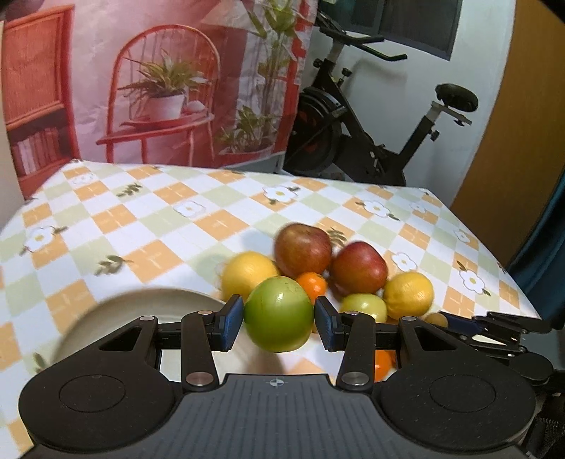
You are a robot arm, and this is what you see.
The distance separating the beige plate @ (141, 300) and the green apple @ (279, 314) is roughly 14 cm.
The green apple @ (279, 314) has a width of 4 cm.
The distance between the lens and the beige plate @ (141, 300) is 21 cm.
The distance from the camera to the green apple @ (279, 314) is 14 cm.
